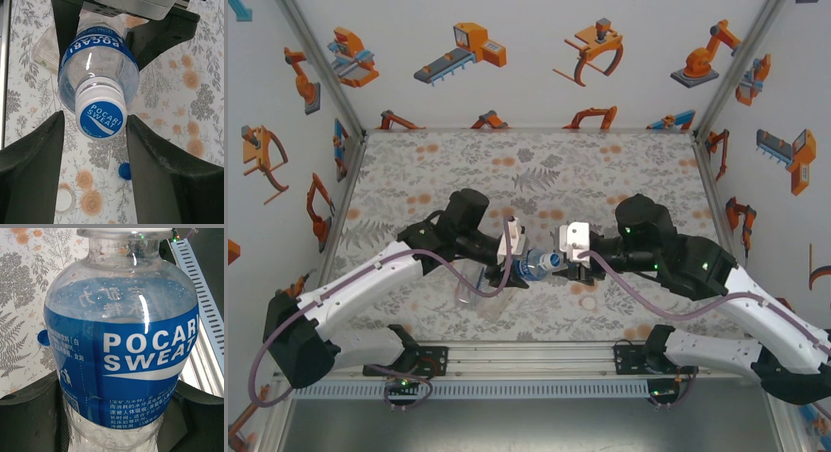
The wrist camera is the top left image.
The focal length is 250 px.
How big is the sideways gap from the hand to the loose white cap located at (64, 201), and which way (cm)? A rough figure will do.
Approximately 6 cm to the left.
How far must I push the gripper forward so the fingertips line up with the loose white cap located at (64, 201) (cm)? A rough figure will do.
4 cm in the pointing direction.
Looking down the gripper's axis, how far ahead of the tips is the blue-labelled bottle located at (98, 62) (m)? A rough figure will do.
Close to 0.04 m.
